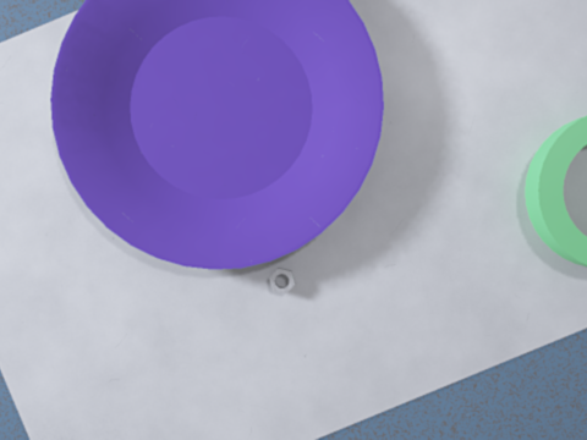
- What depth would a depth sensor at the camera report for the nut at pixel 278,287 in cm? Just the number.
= 40.7
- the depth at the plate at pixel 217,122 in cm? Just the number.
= 41.1
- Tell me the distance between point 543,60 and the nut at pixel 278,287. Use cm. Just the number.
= 24.6
